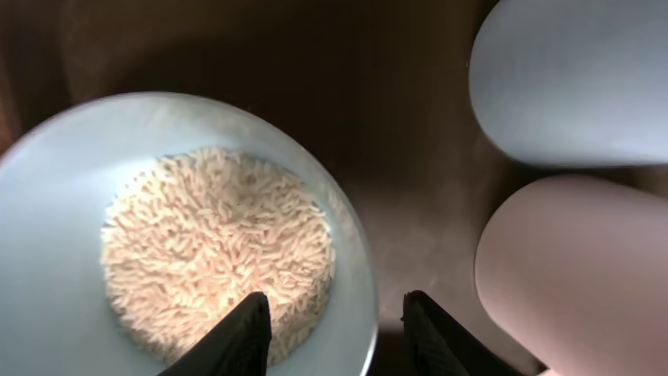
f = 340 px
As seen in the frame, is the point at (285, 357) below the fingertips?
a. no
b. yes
b
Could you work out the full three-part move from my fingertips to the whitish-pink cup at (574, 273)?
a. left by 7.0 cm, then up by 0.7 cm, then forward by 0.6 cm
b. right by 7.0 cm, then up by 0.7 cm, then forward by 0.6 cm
b
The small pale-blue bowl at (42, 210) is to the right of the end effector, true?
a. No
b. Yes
a
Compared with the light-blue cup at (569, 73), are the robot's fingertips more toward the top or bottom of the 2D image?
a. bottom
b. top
a
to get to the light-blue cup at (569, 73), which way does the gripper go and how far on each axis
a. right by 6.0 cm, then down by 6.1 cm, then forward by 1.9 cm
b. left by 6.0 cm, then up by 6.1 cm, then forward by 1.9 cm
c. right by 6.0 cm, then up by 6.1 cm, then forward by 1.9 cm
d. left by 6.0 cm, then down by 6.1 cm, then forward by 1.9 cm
c
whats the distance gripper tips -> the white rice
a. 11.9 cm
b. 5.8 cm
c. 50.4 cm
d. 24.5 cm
b
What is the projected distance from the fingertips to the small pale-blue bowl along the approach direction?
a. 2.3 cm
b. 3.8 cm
a
